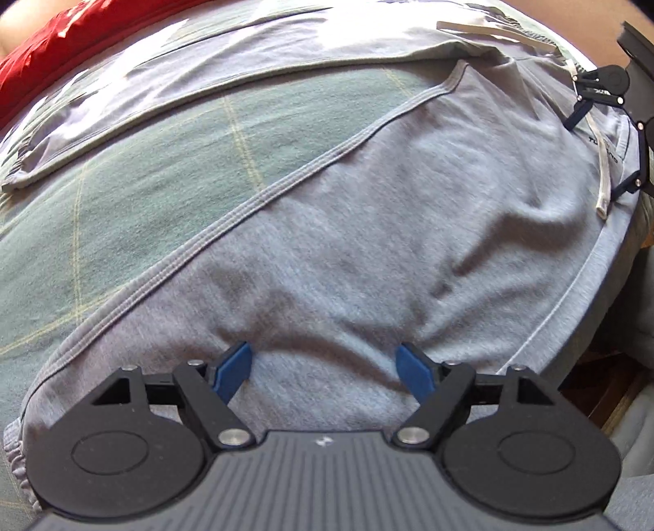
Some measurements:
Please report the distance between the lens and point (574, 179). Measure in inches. roughly 8.2 in
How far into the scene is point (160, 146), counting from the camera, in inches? roughly 9.1 in
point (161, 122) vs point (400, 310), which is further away point (161, 122)
